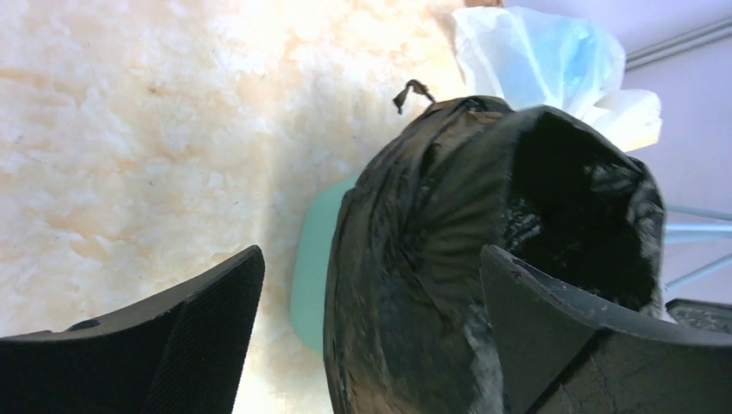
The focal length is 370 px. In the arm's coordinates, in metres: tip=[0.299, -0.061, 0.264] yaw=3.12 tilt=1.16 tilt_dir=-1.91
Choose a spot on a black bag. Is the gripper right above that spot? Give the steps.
Black bag: pixel (501, 177)
Where the gripper would land: (217, 267)
Offset right in the image ≈ 0.070 m
Offset up in the image ≈ 0.041 m
Image right, in the arm's axes = (cos(yaw), sin(yaw)) = (cos(3.12), sin(3.12)) = (-1.000, 0.022)
Image up, in the arm's axes = (-sin(yaw), cos(yaw)) = (-0.022, -1.000)
Move = offset right · image right + offset up · image up = 0.070 · (-1.000, 0.022) + 0.041 · (-0.022, -1.000) = (-0.071, -0.039) m
Target = tip + move = (0.299, -0.061) + (-0.071, -0.039) = (0.228, -0.100) m
Length of the move = √((-0.071)² + (-0.039)²) = 0.081 m
Lined up (within 0.02 m)? 0.081 ≥ 0.02, so no
